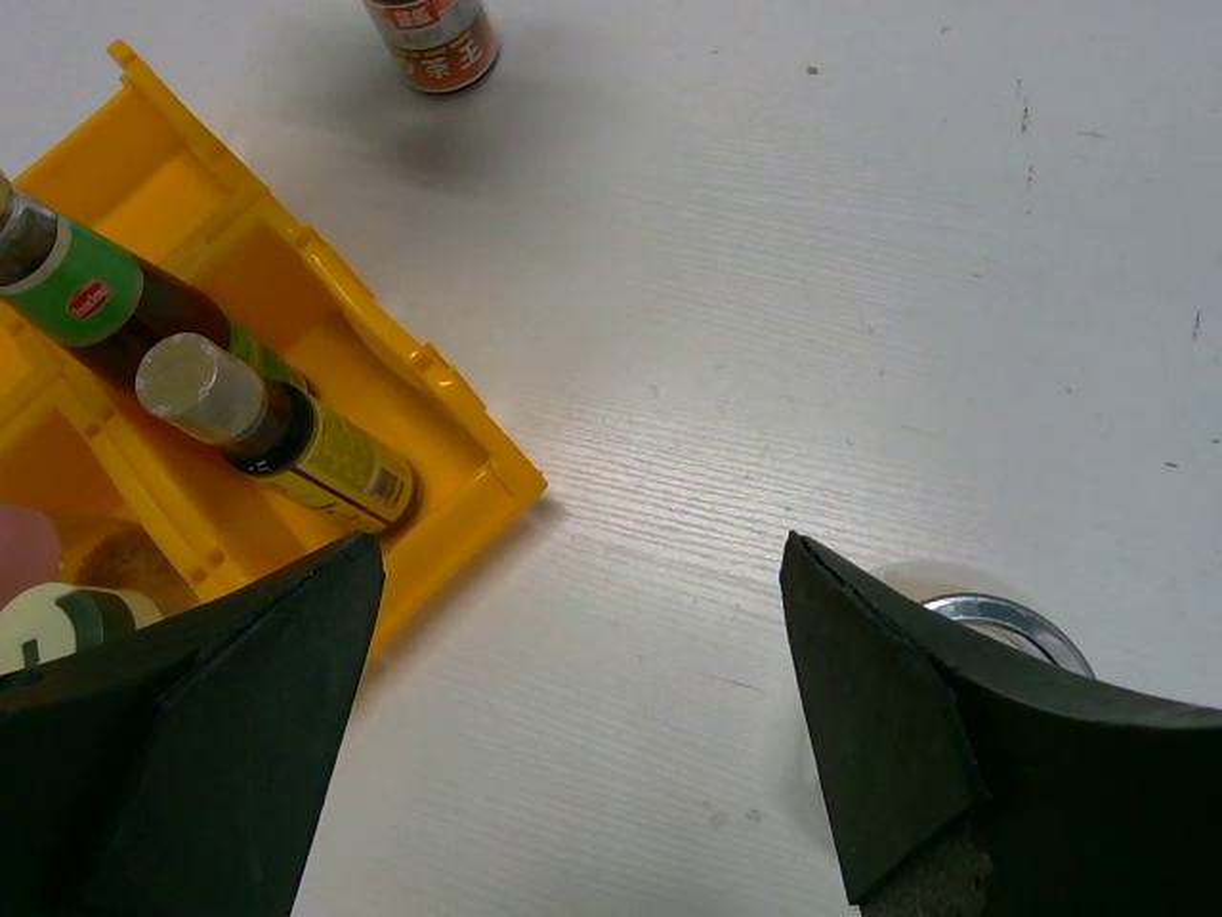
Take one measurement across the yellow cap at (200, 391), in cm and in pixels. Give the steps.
Physical size ≈ 2.7 cm
Edge pixels: (181, 427), (223, 350)
Size in pixels = sqrt((223 - 181)^2 + (427 - 350)^2) = 88 px
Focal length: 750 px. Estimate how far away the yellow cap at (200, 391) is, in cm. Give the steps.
Distance from the camera = focal length * physical size / size in pixels = 750 * 2.7 / 88 = 23.0 cm
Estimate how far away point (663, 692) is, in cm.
32.8
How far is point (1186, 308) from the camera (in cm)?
34.1
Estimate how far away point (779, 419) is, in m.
0.35
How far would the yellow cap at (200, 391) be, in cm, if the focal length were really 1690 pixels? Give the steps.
Distance from the camera = focal length * physical size / size in pixels = 1690 * 2.7 / 88 = 51.9 cm
